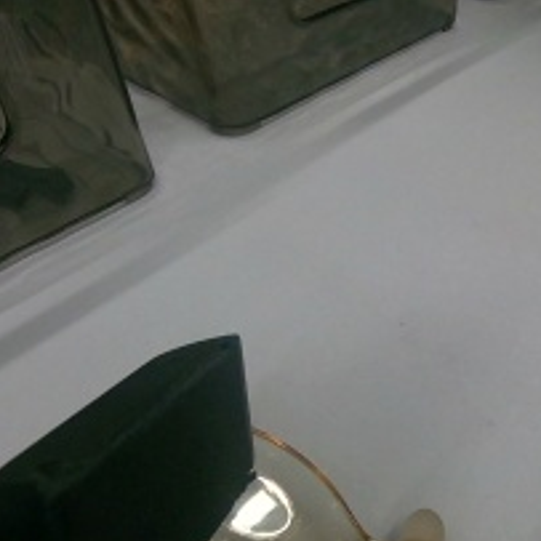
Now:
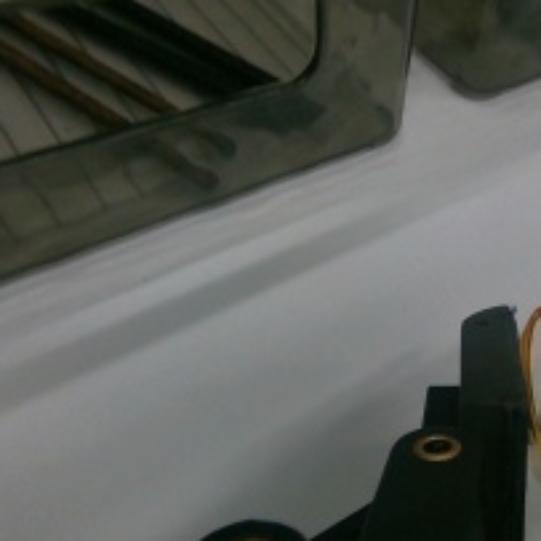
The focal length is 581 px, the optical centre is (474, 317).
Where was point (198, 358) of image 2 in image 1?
out of view
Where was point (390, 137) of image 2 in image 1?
[148, 187]
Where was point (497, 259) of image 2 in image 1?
[265, 273]
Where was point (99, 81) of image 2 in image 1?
out of view
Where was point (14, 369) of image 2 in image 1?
out of view
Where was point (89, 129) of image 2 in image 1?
out of view
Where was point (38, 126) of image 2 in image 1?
out of view
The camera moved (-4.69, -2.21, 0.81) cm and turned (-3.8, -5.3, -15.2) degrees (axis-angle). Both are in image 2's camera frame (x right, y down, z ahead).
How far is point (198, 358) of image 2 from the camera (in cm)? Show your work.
Same point in image 1: out of view, so can't triangulate
Estimated depth ≈ 13.6 cm
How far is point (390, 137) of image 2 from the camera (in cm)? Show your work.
Same point in image 1: (148, 187)
Lens distortion: small
Without the rotation = (148, 187) rotated by (3.8, 5.3, 15.2) degrees = (257, 80)
Disparity in x = 257 - 390 = -133 px
Pixels from centre = 257 - 474 = -217 px
Depth = (focal length · move right - pixels from centre · move ahead) / disparity = (581 · (-4.69) - (-217) · 0.81) / (-133) = (-2724.89 - (-175.77)) / (-133) = -2549.12 / (-133) = 19.2 cm
